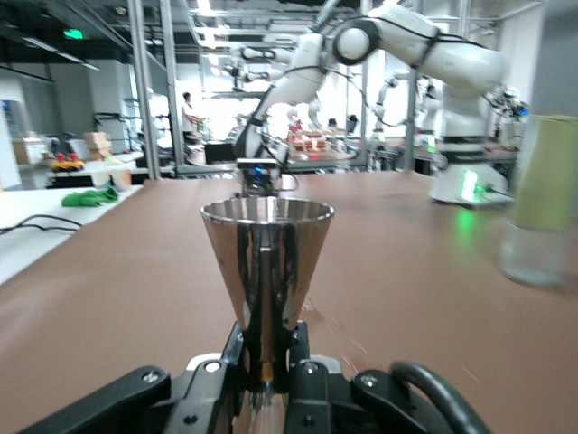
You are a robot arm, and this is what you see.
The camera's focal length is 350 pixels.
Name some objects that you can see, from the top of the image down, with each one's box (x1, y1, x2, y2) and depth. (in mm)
green cloth: [61, 187, 119, 207]; 1129 mm
clear plastic cup: [500, 222, 572, 287]; 491 mm

